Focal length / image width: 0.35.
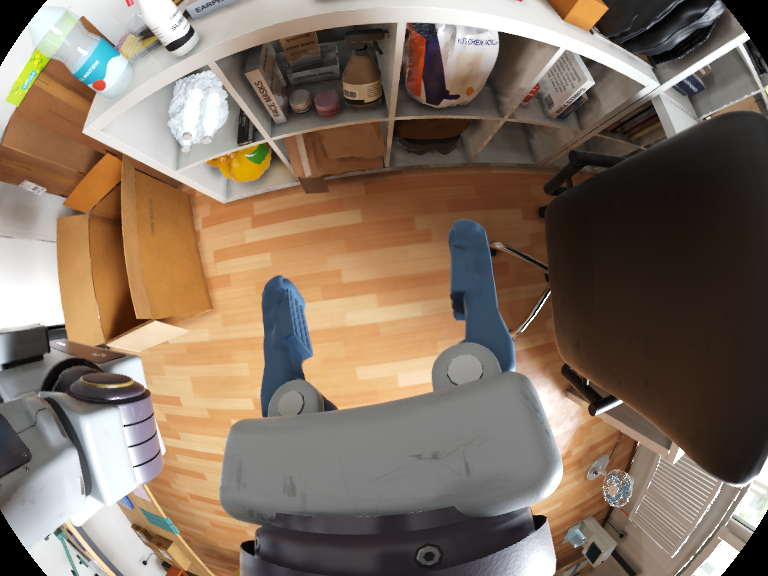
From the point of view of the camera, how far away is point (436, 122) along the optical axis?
2.531 feet

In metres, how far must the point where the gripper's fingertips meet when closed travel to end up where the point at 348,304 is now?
0.925

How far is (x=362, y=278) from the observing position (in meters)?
1.034

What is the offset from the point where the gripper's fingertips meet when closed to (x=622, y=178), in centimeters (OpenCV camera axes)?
(37.6, -15.9, 14.9)

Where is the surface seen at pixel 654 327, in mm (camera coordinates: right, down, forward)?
(366, 53, 226)

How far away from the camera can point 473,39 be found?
1.194 ft

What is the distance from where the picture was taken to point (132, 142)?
15.89 inches

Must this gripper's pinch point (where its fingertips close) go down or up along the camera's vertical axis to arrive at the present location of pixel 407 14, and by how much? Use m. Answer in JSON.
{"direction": "up", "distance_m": 0.449}

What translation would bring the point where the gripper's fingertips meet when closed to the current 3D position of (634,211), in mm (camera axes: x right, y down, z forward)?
(365, -99, 129)

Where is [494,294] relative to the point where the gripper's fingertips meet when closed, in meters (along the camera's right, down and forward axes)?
(0.041, 0.012, -0.042)

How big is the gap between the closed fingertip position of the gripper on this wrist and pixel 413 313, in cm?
93.5

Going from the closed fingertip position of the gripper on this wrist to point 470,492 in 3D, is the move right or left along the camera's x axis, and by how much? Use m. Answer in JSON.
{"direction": "right", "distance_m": 0.020}

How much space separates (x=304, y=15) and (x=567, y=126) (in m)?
0.866

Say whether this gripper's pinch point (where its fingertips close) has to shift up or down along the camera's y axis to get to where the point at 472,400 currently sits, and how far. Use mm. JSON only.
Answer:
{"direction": "down", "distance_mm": 31}

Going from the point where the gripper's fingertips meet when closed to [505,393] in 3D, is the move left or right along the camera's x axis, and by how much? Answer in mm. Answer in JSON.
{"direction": "right", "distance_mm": 28}

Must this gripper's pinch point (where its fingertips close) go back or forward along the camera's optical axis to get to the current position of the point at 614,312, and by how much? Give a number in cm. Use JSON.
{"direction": "forward", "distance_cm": 21.2}

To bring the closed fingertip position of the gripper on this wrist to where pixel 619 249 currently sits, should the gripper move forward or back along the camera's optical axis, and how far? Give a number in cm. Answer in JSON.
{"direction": "forward", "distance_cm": 18.3}

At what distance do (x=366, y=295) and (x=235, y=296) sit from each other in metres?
0.566

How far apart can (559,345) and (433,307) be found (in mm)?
527

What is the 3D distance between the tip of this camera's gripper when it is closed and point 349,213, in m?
0.956
